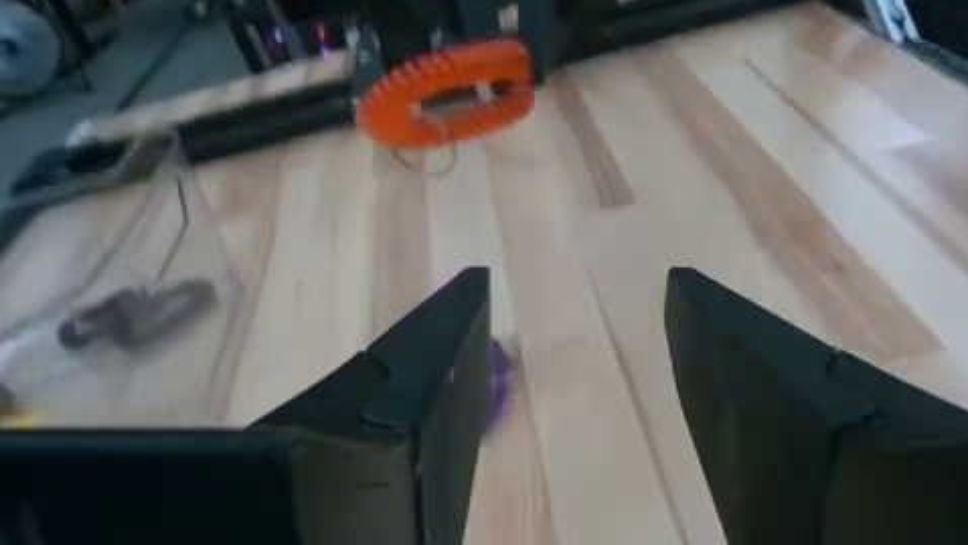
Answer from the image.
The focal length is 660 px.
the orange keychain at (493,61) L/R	Left
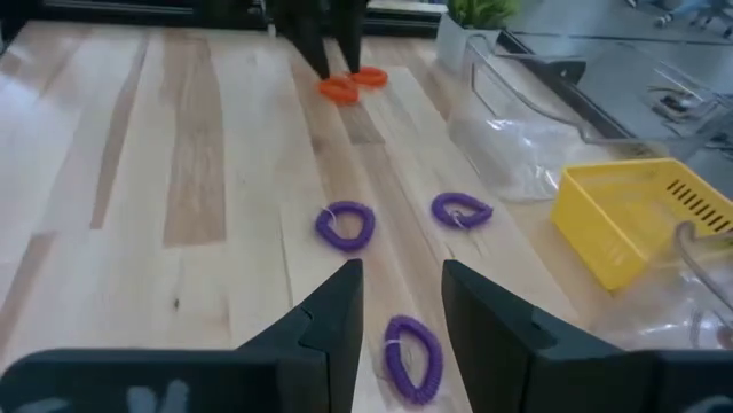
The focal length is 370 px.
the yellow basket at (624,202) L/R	Right
